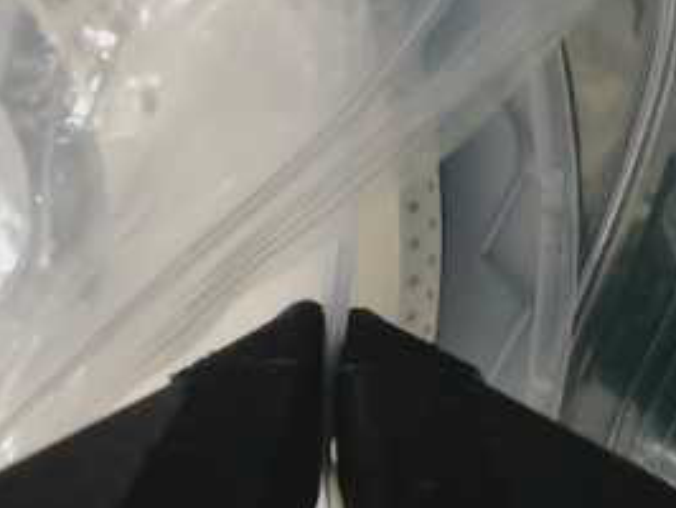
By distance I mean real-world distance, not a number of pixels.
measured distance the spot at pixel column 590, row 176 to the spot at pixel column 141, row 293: 6 cm
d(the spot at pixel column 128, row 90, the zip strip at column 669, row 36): 6 cm
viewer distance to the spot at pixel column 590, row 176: 17 cm
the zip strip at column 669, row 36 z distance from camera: 17 cm
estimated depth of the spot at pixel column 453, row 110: 18 cm
